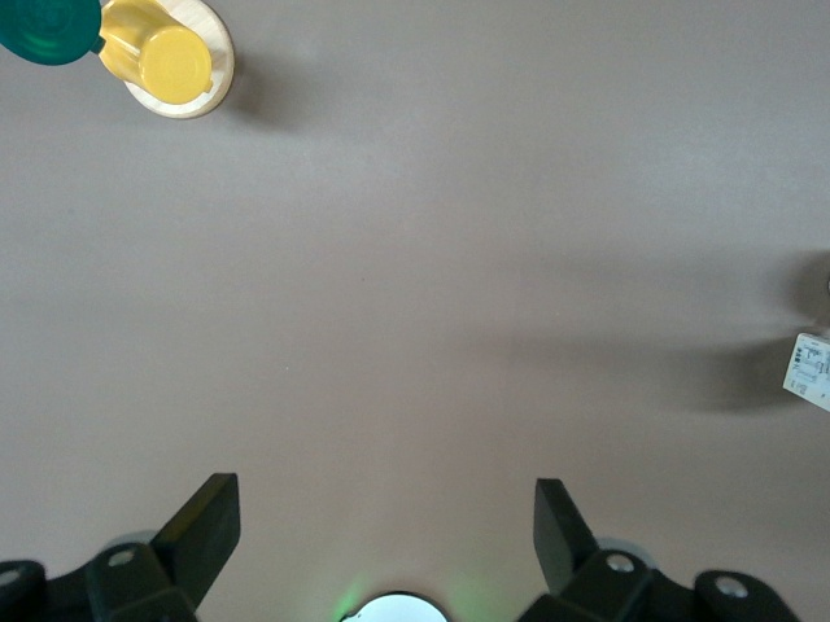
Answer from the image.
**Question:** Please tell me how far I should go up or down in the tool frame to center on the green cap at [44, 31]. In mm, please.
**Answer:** 225 up

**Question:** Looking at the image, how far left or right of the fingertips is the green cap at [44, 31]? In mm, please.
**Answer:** 222 to the left

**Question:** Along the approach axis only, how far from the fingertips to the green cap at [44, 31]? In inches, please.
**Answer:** 6.5

